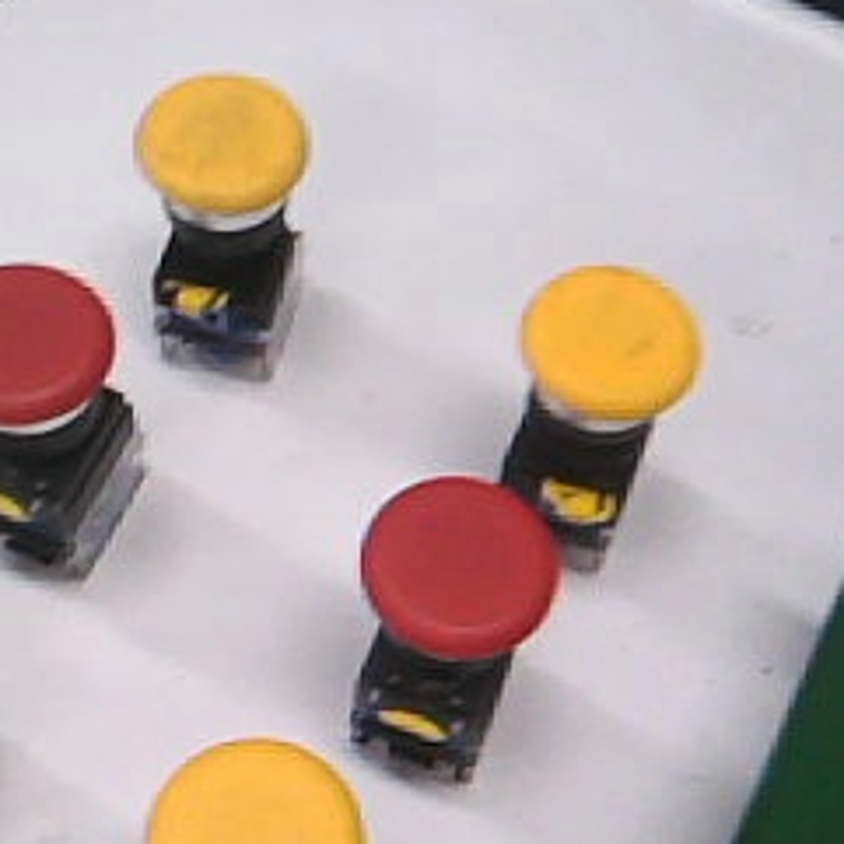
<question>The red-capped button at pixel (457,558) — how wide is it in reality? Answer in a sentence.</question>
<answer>To grasp the red-capped button at pixel (457,558), the gripper must open about 37 mm.</answer>
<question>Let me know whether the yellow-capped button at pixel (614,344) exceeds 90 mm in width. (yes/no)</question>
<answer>No</answer>
